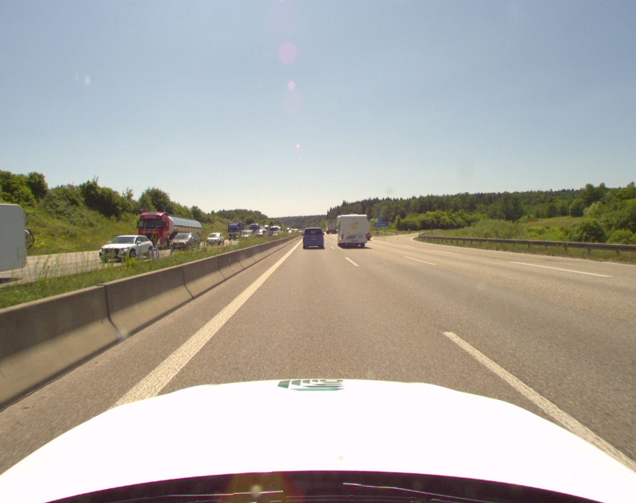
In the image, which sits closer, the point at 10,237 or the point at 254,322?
the point at 254,322

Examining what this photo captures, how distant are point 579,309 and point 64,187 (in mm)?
62476

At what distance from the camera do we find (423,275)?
13447mm

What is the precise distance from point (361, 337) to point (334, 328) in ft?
2.46

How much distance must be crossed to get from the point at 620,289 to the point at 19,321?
12213mm

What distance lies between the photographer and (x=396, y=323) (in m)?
6.57

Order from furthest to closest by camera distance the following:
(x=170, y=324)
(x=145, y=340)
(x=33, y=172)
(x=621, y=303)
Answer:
1. (x=33, y=172)
2. (x=621, y=303)
3. (x=170, y=324)
4. (x=145, y=340)

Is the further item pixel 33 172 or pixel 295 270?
pixel 33 172

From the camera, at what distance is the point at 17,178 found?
4416cm

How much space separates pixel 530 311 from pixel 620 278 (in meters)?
7.02

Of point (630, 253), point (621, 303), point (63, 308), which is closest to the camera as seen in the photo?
point (63, 308)

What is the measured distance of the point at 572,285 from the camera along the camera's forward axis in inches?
432

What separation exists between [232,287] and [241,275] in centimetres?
336

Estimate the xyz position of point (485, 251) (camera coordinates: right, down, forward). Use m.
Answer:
(11.46, -0.05, 28.10)

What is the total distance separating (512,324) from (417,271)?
8.29 m

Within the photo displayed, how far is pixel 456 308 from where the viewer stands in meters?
8.00

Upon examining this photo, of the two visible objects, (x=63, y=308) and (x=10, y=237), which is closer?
(x=63, y=308)

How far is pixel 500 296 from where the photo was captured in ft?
30.2

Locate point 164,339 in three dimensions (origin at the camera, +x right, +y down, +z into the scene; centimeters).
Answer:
(-222, 124, 577)

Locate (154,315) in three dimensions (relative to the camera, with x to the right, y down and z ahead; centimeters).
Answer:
(-289, 111, 703)

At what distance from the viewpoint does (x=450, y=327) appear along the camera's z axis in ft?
20.9

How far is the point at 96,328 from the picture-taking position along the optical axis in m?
5.35

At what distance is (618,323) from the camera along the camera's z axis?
6.54 meters
